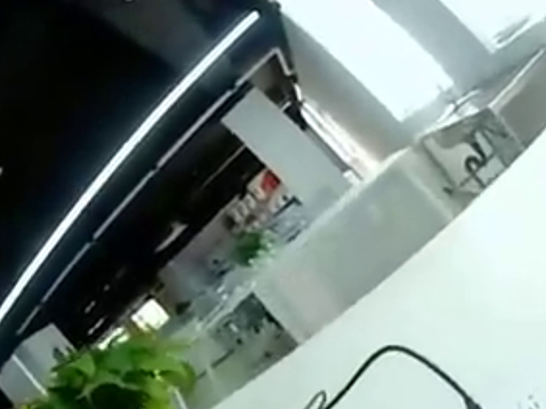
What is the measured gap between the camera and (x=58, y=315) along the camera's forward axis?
4.532m

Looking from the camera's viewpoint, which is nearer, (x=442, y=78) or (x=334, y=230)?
(x=334, y=230)

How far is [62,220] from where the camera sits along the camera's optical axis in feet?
12.010

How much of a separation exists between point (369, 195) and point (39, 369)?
16.197 ft

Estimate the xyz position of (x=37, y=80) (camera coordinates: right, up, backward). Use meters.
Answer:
(-1.436, 0.904, -2.281)

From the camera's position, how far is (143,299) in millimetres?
4840

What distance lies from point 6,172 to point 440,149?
2.930 metres

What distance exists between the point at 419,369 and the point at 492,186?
522 mm

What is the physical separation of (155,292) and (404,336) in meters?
4.749

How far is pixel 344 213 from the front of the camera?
3.205 feet

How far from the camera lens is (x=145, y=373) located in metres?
0.576

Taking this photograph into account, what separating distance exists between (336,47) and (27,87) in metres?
2.609

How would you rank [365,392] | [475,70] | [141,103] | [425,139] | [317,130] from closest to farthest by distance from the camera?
[365,392]
[475,70]
[425,139]
[141,103]
[317,130]

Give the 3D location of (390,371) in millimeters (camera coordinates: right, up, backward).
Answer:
(165, -207, -497)

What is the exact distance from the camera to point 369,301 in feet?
2.671

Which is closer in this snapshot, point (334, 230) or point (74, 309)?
point (334, 230)

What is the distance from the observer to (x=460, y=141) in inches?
77.83

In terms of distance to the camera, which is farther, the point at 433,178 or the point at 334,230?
the point at 433,178

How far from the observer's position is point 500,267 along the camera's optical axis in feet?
1.654

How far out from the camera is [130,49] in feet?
9.273

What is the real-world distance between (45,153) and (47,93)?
0.615 metres

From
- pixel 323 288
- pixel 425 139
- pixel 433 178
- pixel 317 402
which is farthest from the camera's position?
pixel 433 178

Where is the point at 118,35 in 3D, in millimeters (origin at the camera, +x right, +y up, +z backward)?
(-989, 1262, -2616)
